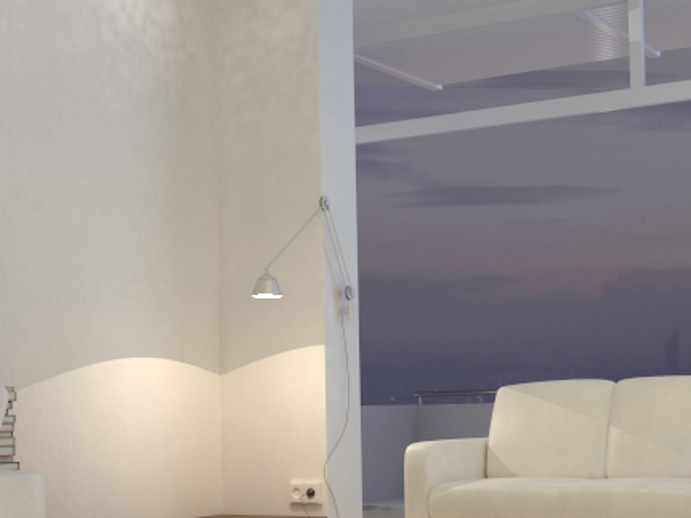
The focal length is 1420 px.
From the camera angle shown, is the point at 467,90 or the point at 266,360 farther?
the point at 467,90

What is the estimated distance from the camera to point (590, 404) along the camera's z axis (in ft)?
22.6

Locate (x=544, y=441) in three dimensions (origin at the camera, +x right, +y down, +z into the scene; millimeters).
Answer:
(978, 899, 6921)

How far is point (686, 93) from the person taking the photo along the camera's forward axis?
9.37m

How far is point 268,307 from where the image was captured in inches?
311

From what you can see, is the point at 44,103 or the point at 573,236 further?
the point at 573,236

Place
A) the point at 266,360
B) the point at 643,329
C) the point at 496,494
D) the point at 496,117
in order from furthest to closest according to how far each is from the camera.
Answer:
1. the point at 643,329
2. the point at 496,117
3. the point at 266,360
4. the point at 496,494

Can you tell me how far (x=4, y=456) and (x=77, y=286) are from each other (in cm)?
131

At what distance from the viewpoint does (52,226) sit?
7035mm

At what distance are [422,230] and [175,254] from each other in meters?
6.75

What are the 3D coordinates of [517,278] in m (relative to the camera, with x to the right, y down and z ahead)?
(1.75, 0.20, 14.40)

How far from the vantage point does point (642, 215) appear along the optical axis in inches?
576

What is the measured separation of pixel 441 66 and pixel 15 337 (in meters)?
5.67

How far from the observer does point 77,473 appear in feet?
23.1

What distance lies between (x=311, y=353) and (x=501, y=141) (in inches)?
285

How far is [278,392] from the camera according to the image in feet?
25.7

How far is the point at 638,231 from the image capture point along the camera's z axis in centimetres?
1462

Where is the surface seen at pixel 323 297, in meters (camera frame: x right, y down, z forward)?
(-0.12, 0.21, 7.71)

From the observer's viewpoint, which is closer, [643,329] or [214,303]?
[214,303]

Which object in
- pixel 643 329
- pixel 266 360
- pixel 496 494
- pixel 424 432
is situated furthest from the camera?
pixel 643 329

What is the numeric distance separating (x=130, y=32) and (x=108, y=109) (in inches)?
18.7

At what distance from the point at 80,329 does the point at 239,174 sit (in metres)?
1.45

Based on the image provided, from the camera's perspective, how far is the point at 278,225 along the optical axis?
26.0ft
